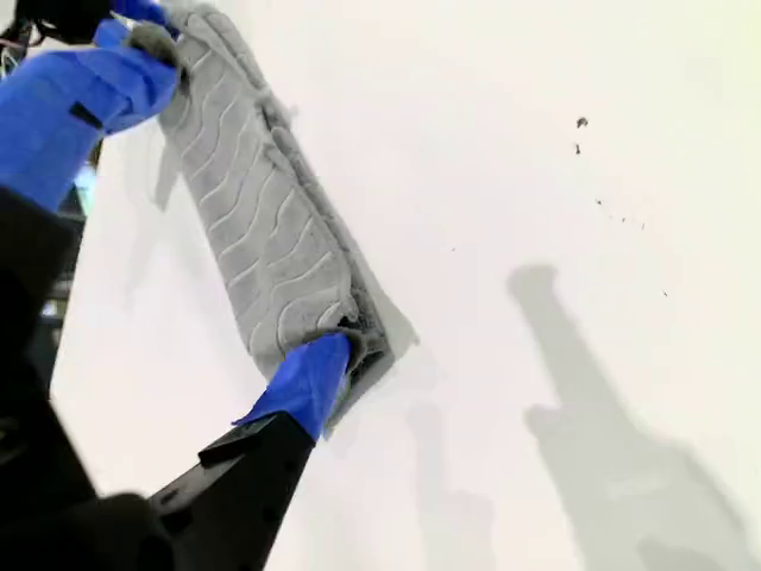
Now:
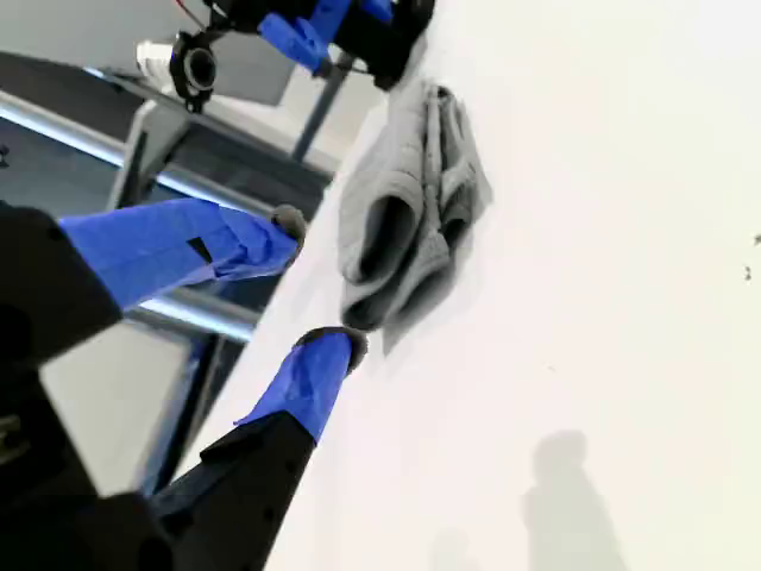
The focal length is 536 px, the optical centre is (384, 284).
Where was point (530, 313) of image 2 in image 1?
[443, 214]
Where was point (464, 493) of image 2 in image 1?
[426, 365]
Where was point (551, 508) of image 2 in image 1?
[502, 353]
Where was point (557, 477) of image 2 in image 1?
[501, 331]
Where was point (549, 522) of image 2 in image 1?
[504, 362]
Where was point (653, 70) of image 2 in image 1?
out of view
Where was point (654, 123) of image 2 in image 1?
[511, 40]
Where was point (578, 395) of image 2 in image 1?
[502, 269]
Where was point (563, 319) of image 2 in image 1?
[473, 214]
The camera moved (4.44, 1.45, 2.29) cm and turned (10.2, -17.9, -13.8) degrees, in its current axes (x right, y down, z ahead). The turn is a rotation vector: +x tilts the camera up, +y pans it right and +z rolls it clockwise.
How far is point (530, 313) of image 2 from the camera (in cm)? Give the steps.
In image 1: (443, 214)
Lens distortion: small
Corrected for the turn = (443, 214) rotated by (-10.2, 17.9, 13.8) degrees = (628, 347)
Parallax in x = 628 - 530 = 98 px
Pixels from centre = 628 - 384 = 244 px
Depth = (focal length * move right - pixels from centre * move ahead) / parallax = (536 * 4.44 - 244 * 2.29) / 98 = (2379.84 - 558.76) / 98 = 1821.08 / 98 = 18.6 cm
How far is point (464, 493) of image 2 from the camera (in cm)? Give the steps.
In image 1: (426, 365)
Lens distortion: small
Corrected for the turn = (426, 365) rotated by (-10.2, 17.9, 13.8) degrees = (573, 507)
Parallax in x = 573 - 464 = 109 px
Pixels from centre = 573 - 384 = 189 px
Depth = (focal length * move right - pixels from centre * move ahead) / parallax = (536 * 4.44 - 189 * 2.29) / 109 = (2379.84 - 432.81) / 109 = 1947.03 / 109 = 17.9 cm
